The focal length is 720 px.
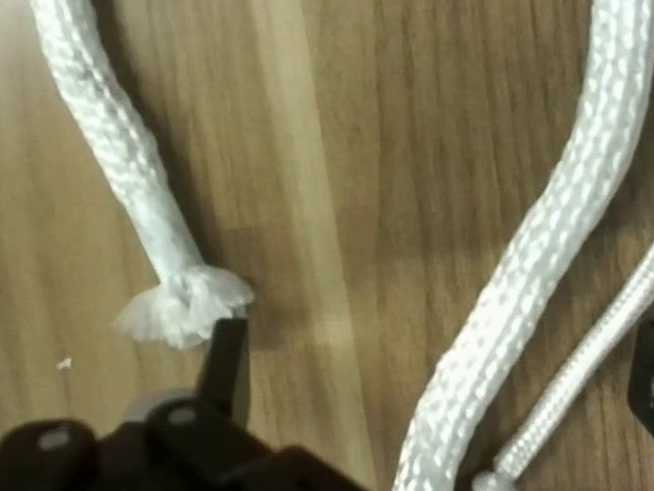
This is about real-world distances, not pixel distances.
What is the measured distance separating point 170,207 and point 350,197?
0.043 metres

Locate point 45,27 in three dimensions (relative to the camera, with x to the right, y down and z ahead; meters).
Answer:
(-0.066, -0.051, 0.167)

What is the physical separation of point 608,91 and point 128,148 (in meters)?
0.108

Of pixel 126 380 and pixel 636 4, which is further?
pixel 126 380

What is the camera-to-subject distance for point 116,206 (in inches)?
7.07

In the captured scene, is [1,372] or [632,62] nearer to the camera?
[632,62]

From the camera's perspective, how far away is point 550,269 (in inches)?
6.26

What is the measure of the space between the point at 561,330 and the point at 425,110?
0.200ft

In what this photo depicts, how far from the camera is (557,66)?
16.5cm

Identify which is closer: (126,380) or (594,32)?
(594,32)

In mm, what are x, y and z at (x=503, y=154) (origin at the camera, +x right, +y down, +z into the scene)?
(41, -21, 168)

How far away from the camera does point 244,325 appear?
0.494 ft

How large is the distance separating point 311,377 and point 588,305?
0.068 meters

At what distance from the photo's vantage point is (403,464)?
0.166m

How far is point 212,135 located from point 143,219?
1.06 inches

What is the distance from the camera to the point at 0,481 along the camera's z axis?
0.096 meters

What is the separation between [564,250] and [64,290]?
12.3cm

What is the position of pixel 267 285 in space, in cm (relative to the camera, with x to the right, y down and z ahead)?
(-1.5, 1.0, 17.7)

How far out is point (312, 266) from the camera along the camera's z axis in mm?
175

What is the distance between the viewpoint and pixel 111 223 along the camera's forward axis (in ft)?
0.591

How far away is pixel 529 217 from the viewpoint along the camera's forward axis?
16.2cm
